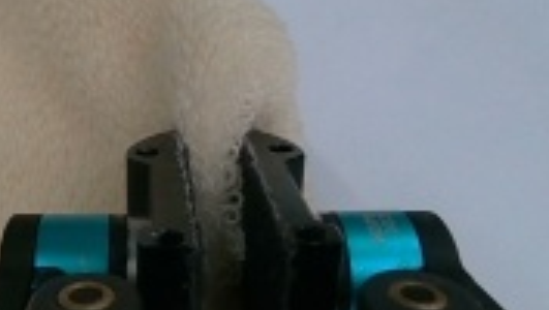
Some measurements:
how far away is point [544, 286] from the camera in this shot 18.3 centimetres.
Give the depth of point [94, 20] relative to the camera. 16.3 centimetres.
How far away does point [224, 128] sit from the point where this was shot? 12.1 centimetres.
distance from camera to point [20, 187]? 16.1 centimetres.
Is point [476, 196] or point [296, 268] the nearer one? Point [296, 268].
